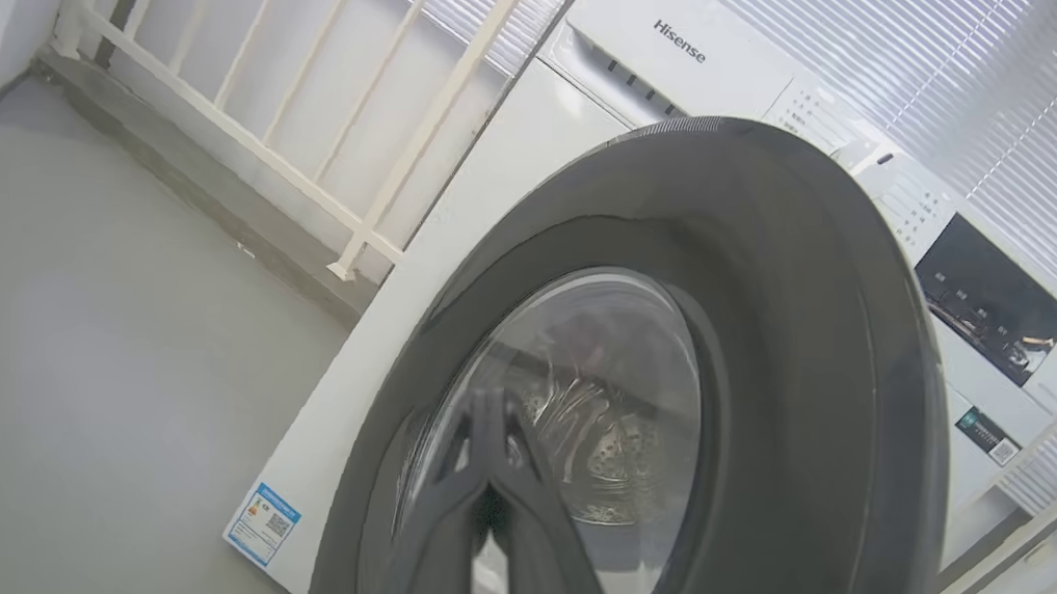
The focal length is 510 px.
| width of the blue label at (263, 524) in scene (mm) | 72 |
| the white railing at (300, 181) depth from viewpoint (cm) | 158 |
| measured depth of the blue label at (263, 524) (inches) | 27 |
